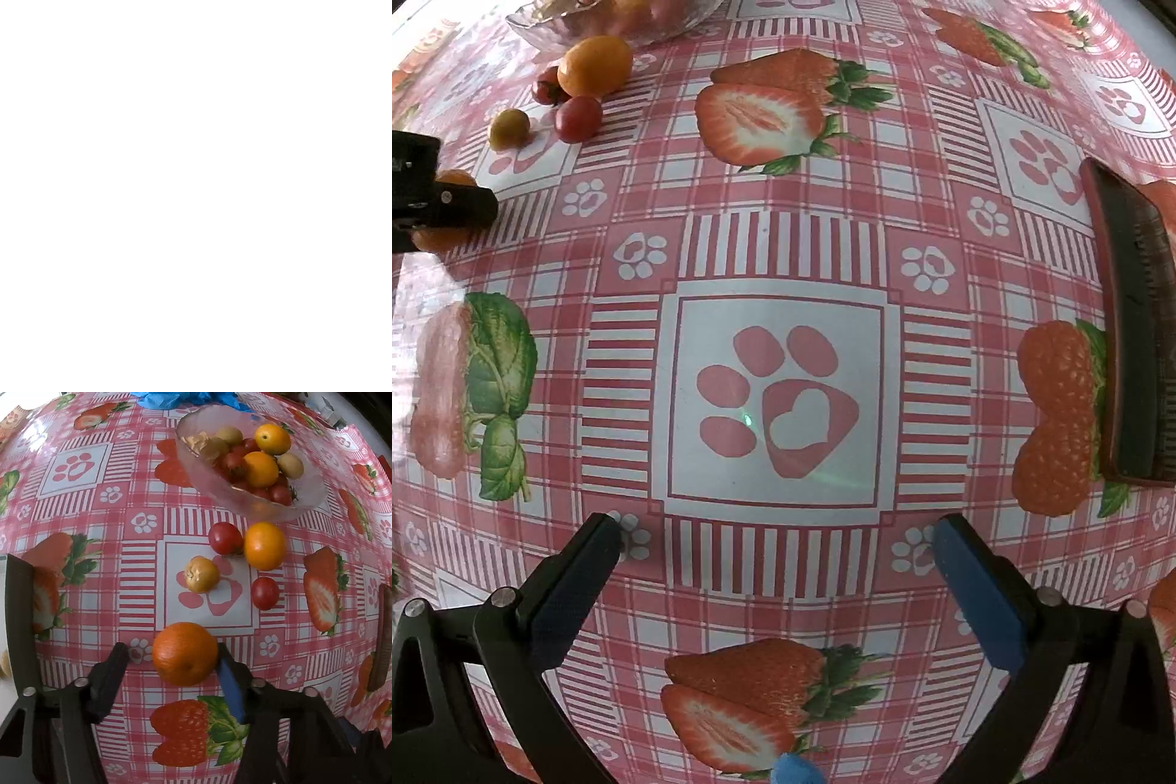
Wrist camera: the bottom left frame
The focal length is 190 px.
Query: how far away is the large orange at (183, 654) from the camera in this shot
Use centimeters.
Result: approx. 9.4 centimeters
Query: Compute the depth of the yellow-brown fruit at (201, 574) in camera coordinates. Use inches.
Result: approx. 4.5 inches
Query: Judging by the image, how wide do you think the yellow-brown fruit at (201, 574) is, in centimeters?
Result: approx. 2.3 centimeters
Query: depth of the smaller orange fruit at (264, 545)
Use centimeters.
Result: approx. 10.8 centimeters
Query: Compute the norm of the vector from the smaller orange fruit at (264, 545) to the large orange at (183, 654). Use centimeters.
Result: approx. 8.6 centimeters
